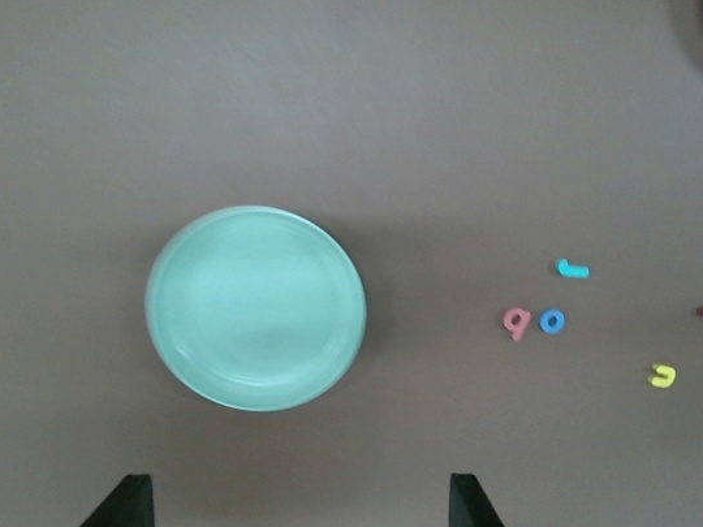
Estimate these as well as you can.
Query: How far across, left or right, is the green plate located at (257, 296) from the jaws?
Result: Left 0.065 m.
Query: In the gripper frame, what's the up/down move from the current aim to the green plate located at (257, 296)?
Result: Up 0.032 m.
Query: Along the direction of approach, how far does the green plate located at (257, 296) lie ahead of the tips?
Result: About 0.325 m.
